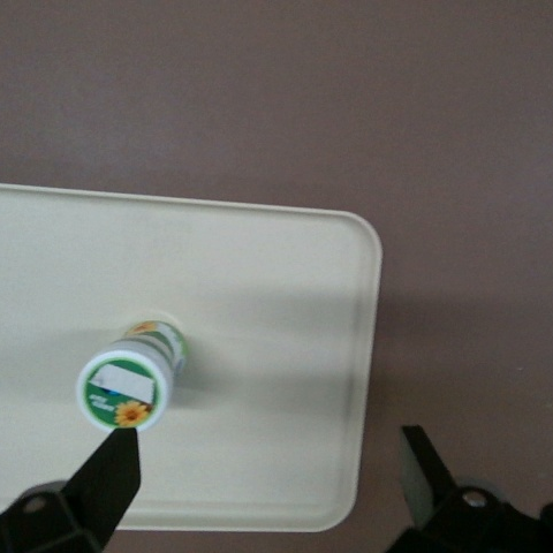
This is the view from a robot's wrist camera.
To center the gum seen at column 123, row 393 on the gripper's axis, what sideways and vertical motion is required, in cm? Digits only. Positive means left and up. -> [9, -3]
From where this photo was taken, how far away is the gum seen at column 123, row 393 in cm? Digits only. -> 26
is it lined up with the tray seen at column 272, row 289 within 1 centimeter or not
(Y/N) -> N.
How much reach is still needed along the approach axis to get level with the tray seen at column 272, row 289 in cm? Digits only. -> 20
